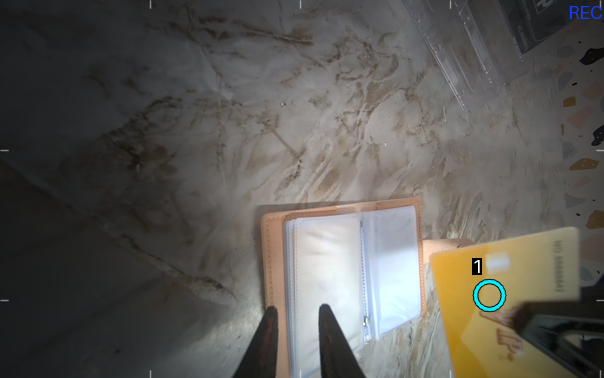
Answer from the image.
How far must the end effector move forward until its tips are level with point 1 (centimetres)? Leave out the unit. 2.7
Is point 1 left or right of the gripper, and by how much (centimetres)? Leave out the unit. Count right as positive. 11.6
